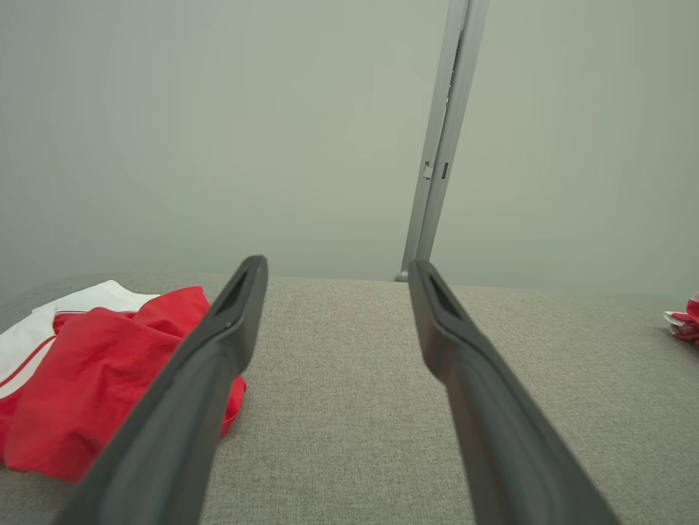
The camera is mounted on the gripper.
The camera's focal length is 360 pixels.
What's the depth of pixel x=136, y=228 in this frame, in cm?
Approximately 60.3 cm.
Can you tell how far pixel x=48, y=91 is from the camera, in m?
Roughly 0.468 m from the viewpoint.
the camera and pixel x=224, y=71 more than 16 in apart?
Yes
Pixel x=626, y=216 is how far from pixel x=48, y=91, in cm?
My estimate is 113.0 cm.
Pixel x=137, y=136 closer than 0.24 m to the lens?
No
